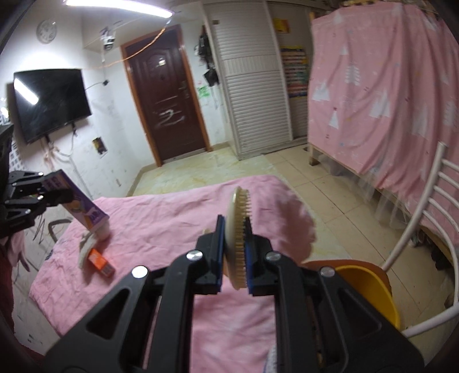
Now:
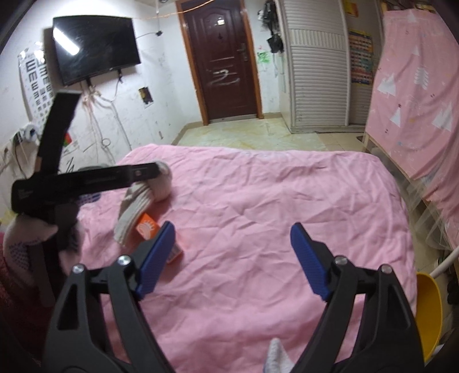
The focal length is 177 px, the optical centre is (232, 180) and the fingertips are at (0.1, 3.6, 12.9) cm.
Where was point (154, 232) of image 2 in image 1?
[98, 260]
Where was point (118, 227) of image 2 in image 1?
[79, 259]
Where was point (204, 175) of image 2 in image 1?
[129, 219]
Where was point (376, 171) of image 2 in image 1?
[255, 191]
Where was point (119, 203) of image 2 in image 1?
[79, 245]
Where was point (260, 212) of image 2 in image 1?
[158, 239]
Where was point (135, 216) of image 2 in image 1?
[87, 250]
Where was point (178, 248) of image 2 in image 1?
[112, 267]
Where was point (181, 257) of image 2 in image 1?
[114, 272]
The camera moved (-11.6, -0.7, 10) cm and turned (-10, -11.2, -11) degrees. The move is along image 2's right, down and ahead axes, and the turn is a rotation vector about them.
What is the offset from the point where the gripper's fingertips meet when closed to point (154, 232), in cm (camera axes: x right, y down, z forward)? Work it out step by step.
Match in image 1: (98, 260)
Lens distortion: too large to triangulate
Depth by eye ≈ 17.6 cm
Right of the camera ≈ -8.6 cm
Down from the camera ≈ 5.7 cm
Offset = (right, down, depth) - fingertips = (-8.6, 5.7, 17.6) - (0.1, 3.6, 12.9) = (-8.7, 2.1, 4.7) cm
Between the fingers? no
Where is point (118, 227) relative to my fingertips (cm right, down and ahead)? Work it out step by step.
Match in image 1: (79, 259)
Lens distortion: too large to triangulate
Depth by eye ≈ 18.5 cm
Right of the camera ≈ -14.4 cm
Down from the camera ≈ 5.9 cm
Offset = (right, down, depth) - fingertips = (-14.4, 5.9, 18.5) - (0.1, 3.6, 12.9) = (-14.5, 2.3, 5.6) cm
Between the fingers? no
